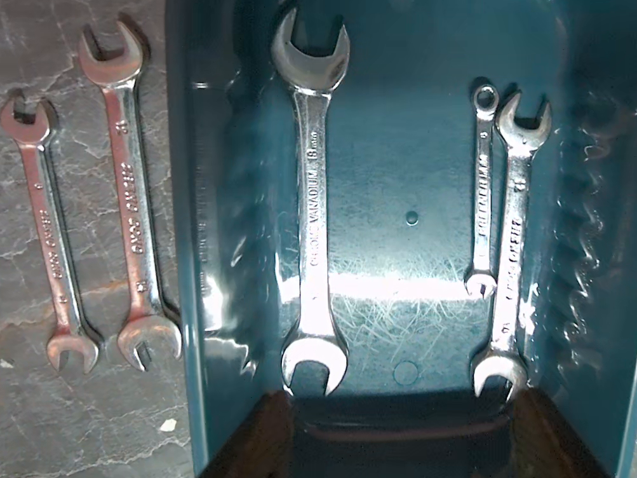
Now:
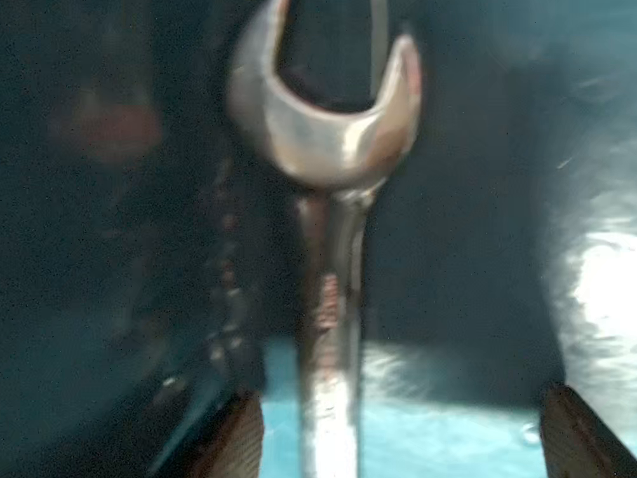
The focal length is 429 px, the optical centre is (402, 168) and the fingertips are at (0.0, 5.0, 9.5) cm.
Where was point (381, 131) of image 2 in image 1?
[334, 64]
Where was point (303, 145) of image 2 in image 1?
[302, 70]
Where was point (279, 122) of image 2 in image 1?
[292, 60]
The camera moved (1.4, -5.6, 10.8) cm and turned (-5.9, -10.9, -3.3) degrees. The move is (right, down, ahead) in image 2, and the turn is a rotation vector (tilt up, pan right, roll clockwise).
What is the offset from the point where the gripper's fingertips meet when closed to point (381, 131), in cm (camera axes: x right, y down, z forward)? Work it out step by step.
In image 1: (334, 64)
Lens distortion: small, but non-square pixels can throw off triangulation
Estimated depth ≈ 7.7 cm
Right of the camera = (x − centre x) × depth / focal length = (381 − 402) × 7.7 / 429 = -0.4 cm
Down from the camera = (y − centre y) × depth / focal length = (131 − 168) × 7.7 / 429 = -0.7 cm
Offset = (right, down, depth) − fingertips = (-0.4, -0.7, 7.7) − (0.0, 5.0, 9.5) = (-0.4, -5.7, -1.8) cm
Between the fingers? no
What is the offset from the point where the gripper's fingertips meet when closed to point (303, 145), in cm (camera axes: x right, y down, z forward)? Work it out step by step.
In image 1: (302, 70)
Lens distortion: small, but non-square pixels can throw off triangulation
Estimated depth ≈ 7.8 cm
Right of the camera = (x − centre x) × depth / focal length = (303 − 402) × 7.8 / 429 = -1.8 cm
Down from the camera = (y − centre y) × depth / focal length = (145 − 168) × 7.8 / 429 = -0.4 cm
Offset = (right, down, depth) − fingertips = (-1.8, -0.4, 7.8) − (0.0, 5.0, 9.5) = (-1.8, -5.4, -1.7) cm
Between the fingers? no
